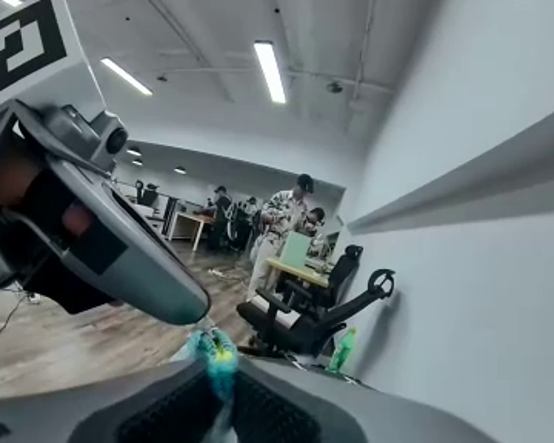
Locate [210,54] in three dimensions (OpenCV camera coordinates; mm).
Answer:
(-921, -2651, 3182)

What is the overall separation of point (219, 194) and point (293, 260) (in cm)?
322.1

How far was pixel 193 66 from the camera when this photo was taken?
3572mm

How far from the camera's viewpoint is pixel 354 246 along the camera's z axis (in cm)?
283.6

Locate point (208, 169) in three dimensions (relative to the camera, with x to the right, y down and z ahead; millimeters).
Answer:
(-1482, -1170, 4970)

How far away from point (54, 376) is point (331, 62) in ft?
12.539

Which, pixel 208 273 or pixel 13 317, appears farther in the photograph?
pixel 208 273

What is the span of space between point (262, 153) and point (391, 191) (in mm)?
2884

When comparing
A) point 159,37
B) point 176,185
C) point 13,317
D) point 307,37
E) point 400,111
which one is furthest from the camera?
point 176,185

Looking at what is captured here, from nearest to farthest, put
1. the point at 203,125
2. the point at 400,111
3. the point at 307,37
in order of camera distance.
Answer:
the point at 400,111, the point at 307,37, the point at 203,125

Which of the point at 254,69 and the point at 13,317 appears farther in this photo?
the point at 254,69

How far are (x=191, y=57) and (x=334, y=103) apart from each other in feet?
7.940

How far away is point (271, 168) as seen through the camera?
164.70 inches

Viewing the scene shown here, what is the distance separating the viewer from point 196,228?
16.961ft

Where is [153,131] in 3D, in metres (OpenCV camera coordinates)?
(-2.574, -2.021, 4.429)

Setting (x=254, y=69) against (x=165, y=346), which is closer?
(x=165, y=346)

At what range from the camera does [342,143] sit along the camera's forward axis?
4028 millimetres

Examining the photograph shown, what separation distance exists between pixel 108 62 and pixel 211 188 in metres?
3.123

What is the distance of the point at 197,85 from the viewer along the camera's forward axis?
4080 mm

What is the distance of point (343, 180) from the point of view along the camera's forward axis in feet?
13.091

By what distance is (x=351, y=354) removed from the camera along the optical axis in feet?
5.334

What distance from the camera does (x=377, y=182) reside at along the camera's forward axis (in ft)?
7.691

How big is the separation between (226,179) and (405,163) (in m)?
3.978
